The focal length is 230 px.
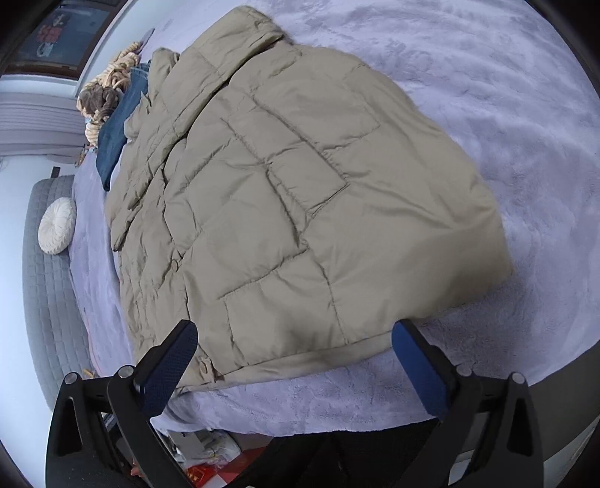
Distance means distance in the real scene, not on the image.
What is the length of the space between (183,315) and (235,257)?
0.382ft

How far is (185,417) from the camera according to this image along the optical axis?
0.284 meters

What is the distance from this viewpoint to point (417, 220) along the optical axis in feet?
0.386

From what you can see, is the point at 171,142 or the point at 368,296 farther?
the point at 171,142

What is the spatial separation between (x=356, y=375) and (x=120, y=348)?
2.121 ft

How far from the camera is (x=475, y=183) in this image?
0.319ft

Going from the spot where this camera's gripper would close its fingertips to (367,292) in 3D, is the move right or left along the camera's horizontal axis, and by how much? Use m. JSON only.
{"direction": "right", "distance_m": 0.044}

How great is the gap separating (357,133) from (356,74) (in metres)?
0.060

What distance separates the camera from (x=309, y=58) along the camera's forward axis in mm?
157

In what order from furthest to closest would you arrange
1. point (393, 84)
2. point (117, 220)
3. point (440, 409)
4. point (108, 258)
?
point (108, 258), point (117, 220), point (393, 84), point (440, 409)

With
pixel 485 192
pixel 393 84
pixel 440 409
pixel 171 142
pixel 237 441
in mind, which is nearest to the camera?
pixel 440 409

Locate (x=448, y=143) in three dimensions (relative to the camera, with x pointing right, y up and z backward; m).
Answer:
(0.095, 0.070, -0.106)

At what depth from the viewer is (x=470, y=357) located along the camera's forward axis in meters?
0.105

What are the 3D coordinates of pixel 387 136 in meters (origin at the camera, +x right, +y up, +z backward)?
(0.059, 0.077, -0.124)

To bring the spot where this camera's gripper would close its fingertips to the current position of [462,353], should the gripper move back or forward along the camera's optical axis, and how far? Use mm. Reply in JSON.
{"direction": "back", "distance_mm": 21}

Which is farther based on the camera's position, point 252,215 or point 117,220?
point 117,220

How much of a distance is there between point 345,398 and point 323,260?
0.353 feet

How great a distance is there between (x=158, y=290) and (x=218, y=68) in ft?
1.035

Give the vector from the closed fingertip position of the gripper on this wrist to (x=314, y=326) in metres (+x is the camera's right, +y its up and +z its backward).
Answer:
(0.013, -0.011, -0.025)

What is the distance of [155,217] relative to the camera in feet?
0.922

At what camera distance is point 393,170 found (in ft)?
0.402

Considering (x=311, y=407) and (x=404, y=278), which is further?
(x=311, y=407)

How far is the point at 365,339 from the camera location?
0.138 meters

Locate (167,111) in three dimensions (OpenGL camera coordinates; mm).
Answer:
(-197, 227, -266)

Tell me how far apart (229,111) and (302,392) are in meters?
0.279

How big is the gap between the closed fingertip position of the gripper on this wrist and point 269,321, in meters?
0.048

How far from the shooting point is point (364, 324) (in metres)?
0.137
